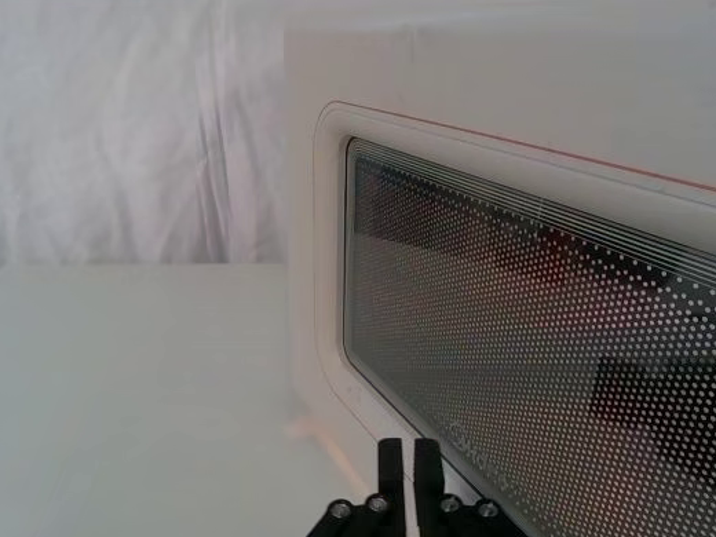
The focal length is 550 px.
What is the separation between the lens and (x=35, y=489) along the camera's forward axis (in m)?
0.32

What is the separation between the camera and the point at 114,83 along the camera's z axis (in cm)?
62.0

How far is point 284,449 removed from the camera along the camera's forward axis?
0.35m

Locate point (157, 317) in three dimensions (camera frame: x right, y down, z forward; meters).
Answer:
(-0.186, 0.045, 0.513)

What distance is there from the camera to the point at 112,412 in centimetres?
38.7

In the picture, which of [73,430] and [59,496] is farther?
[73,430]

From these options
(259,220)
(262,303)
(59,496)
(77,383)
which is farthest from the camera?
(259,220)

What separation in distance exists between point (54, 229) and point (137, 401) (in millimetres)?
375

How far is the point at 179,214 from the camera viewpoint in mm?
678

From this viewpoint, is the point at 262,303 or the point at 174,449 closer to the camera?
the point at 174,449

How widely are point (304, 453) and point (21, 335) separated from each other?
294mm

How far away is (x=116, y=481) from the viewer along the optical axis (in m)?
0.33

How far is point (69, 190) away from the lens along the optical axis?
65.8 cm

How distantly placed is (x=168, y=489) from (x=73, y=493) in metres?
0.05

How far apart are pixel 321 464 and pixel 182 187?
437 millimetres

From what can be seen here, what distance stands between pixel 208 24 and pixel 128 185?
0.21m

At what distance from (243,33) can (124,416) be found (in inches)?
17.02

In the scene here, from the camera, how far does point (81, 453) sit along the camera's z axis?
13.78 inches

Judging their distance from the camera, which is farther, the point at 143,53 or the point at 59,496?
the point at 143,53

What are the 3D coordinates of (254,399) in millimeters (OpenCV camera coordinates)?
(-75, 96, 401)

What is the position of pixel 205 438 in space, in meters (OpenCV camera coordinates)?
(-0.100, 0.112, 0.364)

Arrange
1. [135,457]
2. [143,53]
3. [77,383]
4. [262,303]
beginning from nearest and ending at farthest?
[135,457], [77,383], [262,303], [143,53]

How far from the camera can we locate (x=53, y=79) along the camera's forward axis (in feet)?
2.01
